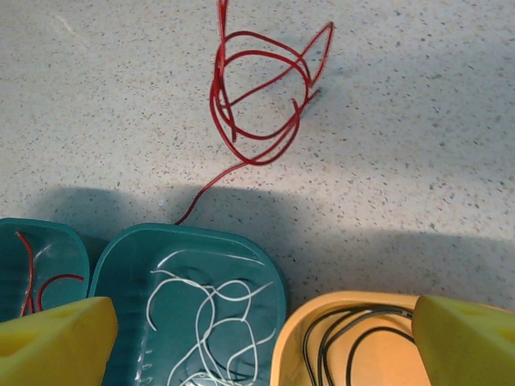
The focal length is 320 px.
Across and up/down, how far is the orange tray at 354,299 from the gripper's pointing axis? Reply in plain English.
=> It's 5.6 centimeters right and 6.7 centimeters down in the gripper's frame.
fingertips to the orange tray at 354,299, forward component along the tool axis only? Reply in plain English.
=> About 7.4 centimeters, forward only.
